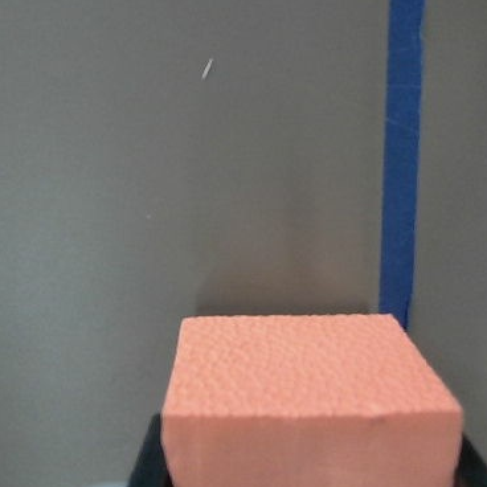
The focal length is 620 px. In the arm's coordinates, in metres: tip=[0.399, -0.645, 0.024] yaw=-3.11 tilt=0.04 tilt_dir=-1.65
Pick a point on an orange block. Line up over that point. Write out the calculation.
Orange block: at (311, 425)
Where the gripper would land: (299, 443)
Error right in the picture ≈ 0.000 m
Error up in the picture ≈ 0.022 m
Picture right, in the arm's axes = (cos(yaw), sin(yaw)) = (cos(-3.11), sin(-3.11)) = (-1.000, -0.032)
Picture up, in the arm's axes = (-sin(yaw), cos(yaw)) = (0.032, -1.000)
Move = error right × picture right + error up × picture up = 0.000 × (-1.000, -0.032) + 0.022 × (0.032, -1.000) = (0.001, -0.022) m
Goal = tip + move = (0.399, -0.645) + (0.001, -0.022) = (0.400, -0.667) m
Length of the move = √(0.001² + (-0.022)²) = 0.022 m
Lined up to begin with (within 0.02 m)? 0.022 ≥ 0.02, so no
